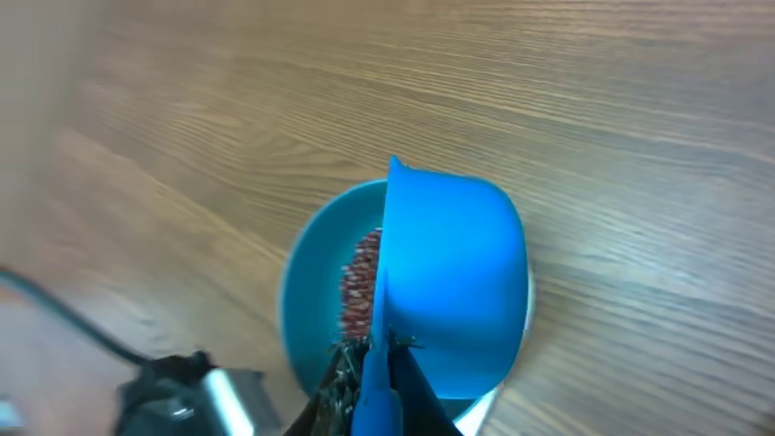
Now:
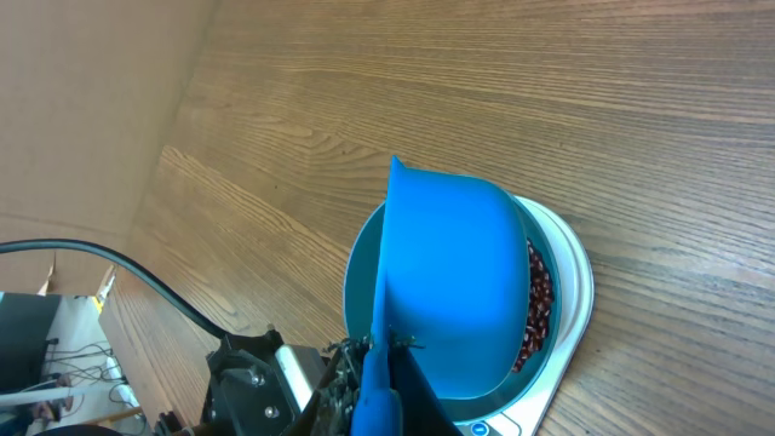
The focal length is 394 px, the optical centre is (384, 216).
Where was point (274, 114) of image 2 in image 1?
[199, 101]
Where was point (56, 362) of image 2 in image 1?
out of view
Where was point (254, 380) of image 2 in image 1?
[177, 414]
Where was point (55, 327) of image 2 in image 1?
out of view
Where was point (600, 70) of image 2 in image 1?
[540, 82]
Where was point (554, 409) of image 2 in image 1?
[493, 415]
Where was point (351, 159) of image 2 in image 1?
[287, 155]
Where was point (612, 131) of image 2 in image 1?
[551, 142]
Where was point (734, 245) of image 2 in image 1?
[655, 254]
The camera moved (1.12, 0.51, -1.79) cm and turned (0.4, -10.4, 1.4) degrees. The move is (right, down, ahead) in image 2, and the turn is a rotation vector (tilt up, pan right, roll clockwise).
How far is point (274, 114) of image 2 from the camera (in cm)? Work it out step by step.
Same point in image 1: (199, 101)
Lens distortion: small
With the camera's turn undone = (199, 101) rotated by (-0.4, 10.4, -1.4) degrees = (278, 115)
Shift in x = 278 − 274 = 4 px, too small to triangulate
Depth by eye ≈ 62.4 cm
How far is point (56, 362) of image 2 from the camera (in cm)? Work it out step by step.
Same point in image 1: out of view, so can't triangulate
Depth by eye ≈ 283.1 cm
